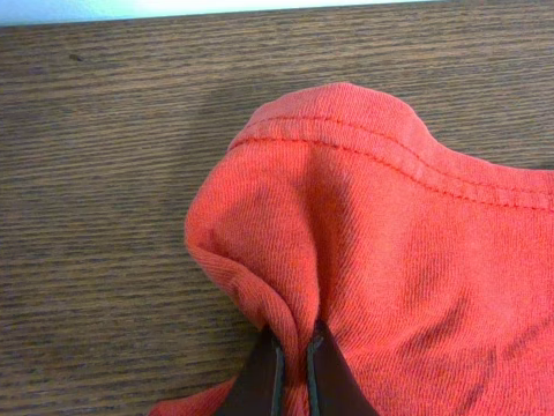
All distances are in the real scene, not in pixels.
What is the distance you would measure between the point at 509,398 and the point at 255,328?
0.074m

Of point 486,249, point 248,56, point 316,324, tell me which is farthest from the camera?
point 248,56

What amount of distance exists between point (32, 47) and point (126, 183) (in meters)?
0.065

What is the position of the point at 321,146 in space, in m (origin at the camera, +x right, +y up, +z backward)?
(0.013, 0.017, -0.105)

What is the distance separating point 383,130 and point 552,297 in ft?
0.238

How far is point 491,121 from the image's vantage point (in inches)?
5.02

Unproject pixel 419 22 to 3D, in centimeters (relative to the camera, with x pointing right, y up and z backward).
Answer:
(5.5, 7.2, -14.1)

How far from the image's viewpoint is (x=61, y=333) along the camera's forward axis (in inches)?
4.30

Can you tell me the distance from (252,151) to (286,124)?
0.042 ft

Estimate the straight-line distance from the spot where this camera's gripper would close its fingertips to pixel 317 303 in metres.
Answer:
0.011

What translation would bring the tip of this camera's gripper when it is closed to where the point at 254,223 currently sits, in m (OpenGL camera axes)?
(-0.011, 0.030, -0.008)

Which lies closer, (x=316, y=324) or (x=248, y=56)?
(x=316, y=324)

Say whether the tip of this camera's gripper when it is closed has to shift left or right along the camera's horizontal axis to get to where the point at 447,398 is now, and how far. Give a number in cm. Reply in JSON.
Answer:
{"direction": "right", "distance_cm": 4.2}

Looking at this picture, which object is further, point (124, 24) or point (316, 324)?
point (124, 24)

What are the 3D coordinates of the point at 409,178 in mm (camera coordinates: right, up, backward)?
(40, 9, -111)

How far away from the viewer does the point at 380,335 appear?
0.102m

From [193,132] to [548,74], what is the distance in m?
0.133

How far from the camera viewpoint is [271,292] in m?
0.096

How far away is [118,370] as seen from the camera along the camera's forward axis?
0.106 meters

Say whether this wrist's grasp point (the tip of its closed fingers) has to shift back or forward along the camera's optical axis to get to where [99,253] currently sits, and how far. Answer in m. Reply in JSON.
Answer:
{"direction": "forward", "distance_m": 0.021}

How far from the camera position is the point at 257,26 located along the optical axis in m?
0.141

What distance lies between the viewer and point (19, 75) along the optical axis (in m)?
0.135

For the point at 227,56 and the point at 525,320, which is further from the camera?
the point at 227,56

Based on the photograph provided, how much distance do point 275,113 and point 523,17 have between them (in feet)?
0.373

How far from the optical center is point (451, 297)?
0.344 feet

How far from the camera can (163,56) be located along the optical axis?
137mm

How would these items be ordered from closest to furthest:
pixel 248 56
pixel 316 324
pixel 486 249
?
pixel 316 324 → pixel 486 249 → pixel 248 56
